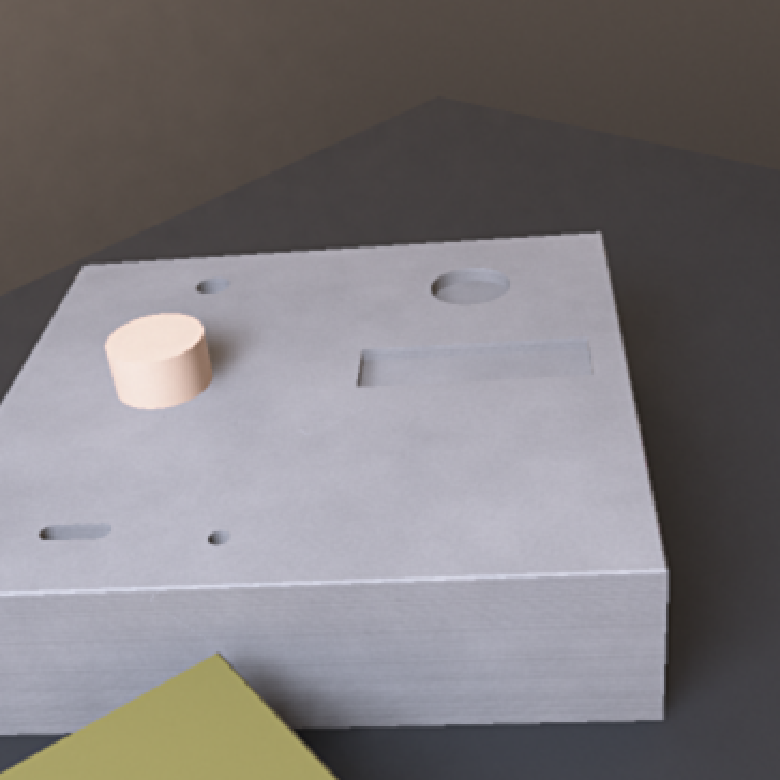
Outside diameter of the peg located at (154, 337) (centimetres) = 2.5
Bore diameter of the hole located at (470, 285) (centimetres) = 2.3
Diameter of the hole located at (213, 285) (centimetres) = 1.0
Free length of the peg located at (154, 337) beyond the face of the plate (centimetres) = 1.4
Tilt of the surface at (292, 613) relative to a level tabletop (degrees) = 90
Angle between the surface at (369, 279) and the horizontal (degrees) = 0
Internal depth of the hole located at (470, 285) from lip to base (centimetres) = 0.4
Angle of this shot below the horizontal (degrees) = 32
